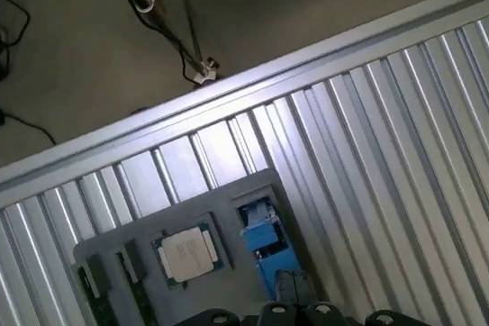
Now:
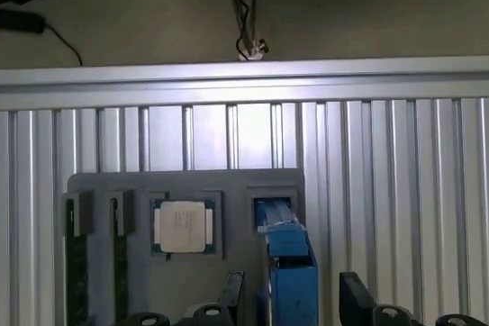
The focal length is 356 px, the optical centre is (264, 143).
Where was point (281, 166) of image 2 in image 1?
[254, 170]
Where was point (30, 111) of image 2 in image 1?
[16, 203]
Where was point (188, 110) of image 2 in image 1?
[157, 151]
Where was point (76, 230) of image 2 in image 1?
[96, 293]
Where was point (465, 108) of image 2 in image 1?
[393, 63]
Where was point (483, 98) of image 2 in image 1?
[405, 49]
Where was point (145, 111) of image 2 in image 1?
[119, 166]
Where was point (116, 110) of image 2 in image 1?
[93, 175]
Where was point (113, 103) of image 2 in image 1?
[88, 169]
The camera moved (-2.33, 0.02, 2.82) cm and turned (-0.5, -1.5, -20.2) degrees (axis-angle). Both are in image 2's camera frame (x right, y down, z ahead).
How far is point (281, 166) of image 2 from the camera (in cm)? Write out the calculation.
Same point in image 1: (254, 170)
Lens distortion: small
With the camera's turn undone = (254, 170) rotated by (0.5, 1.5, 20.2) degrees = (255, 163)
Shift in x = 255 − 281 = -26 px
Pixels from centre = 255 − 264 = -9 px
Depth = (focal length × move right − pixels from centre × move ahead) ÷ shift = (356 × (-2.33) − (-9) × 2.82) ÷ (-26) = (-829.48 − (-25.38)) ÷ (-26) = -804.1 ÷ (-26) = 30.9 cm
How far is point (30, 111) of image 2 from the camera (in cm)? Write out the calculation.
Same point in image 1: (16, 203)
Lens distortion: small
With the camera's turn undone = (16, 203) rotated by (0.5, 1.5, 20.2) degrees = (25, 113)
Shift in x = 25 − 30 = -5 px, too small to triangulate
Estimated depth ≈ 31.7 cm
